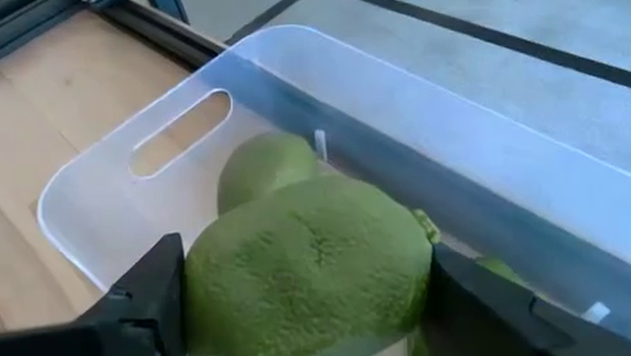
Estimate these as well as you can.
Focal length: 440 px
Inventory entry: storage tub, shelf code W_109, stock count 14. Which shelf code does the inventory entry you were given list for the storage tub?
W_109

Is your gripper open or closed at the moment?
Closed around a green object

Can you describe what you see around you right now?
I'm holding a large, green, fruit-like object with a slightly bumpy surface between my dark fingers. Behind it is a translucent whitish plastic tub with more green objects in it. The tub rests on a light wooden surface, with a grey floor crossed by dark lines beyond.

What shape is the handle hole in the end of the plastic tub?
It is a long slot with rounded ends.

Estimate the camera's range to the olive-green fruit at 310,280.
Roughly 8.6 centimetres.

